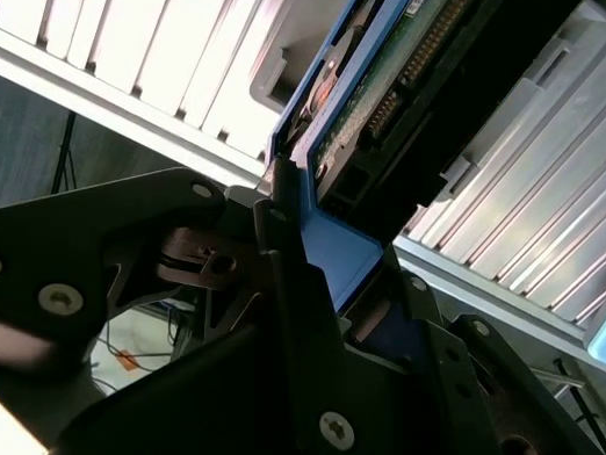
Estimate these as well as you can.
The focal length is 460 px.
[request] By what amount is point x=106, y=259 deeper than point x=35, y=359 (cm)? Tell me briefly.
[reply] Roughly 2.1 centimeters farther from the camera.
[request] Which one's nearer, point x=197, y=396 or point x=460, y=336? Tell me briefly.
[reply] It's point x=197, y=396.
[request] From point x=112, y=188, how far is point x=460, y=336 (cm)? Tell me briefly.
[reply] It's about 9.2 centimeters.
